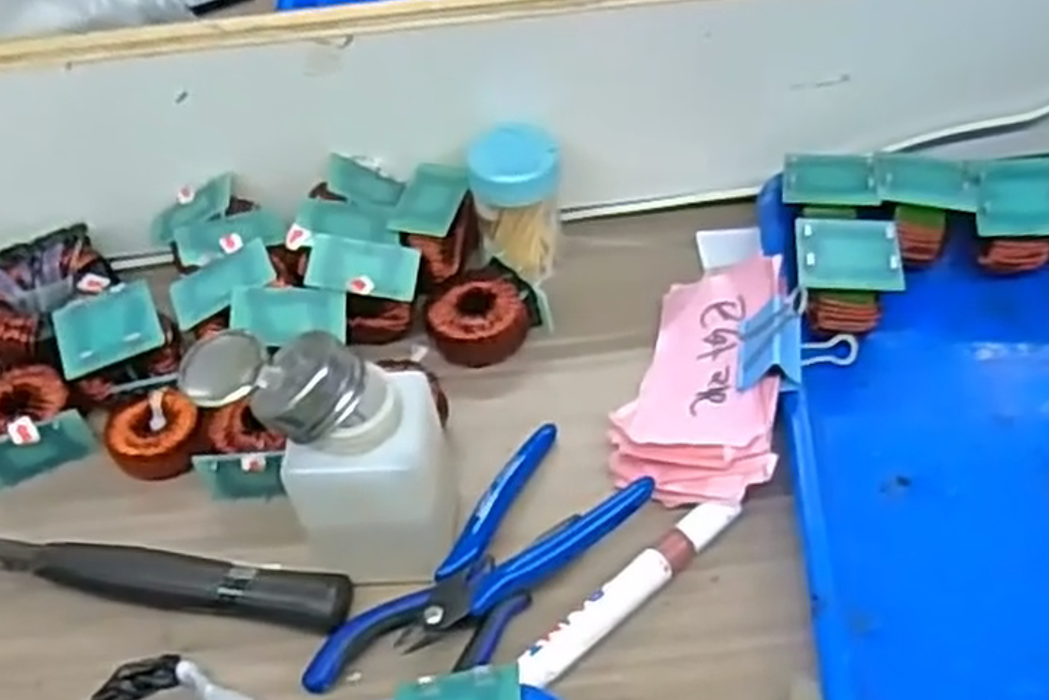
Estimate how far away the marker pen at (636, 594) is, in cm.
42.4
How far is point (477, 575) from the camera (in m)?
0.419
